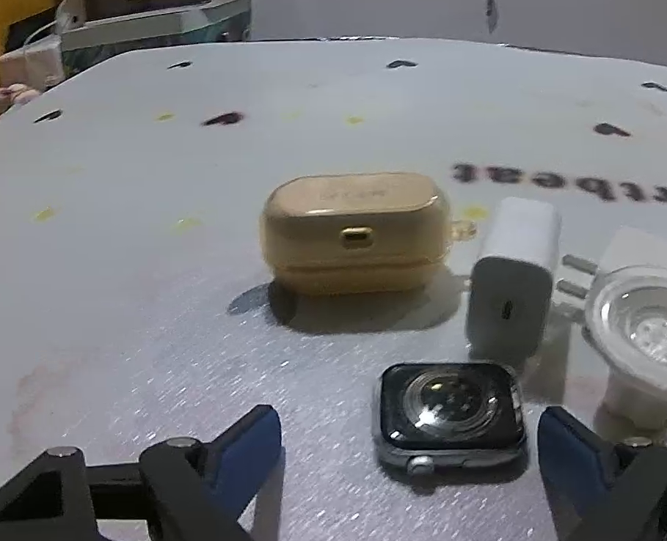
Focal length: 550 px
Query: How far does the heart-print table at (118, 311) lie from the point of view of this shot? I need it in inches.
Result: ~8.7 inches
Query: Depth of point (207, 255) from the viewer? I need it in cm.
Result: ~25.1 centimetres
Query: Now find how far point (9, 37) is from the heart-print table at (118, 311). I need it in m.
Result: ~1.223 metres
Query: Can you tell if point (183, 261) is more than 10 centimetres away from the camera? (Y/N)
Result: Y
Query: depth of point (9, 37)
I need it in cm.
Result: ~105.5 centimetres
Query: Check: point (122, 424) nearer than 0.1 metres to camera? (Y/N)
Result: N
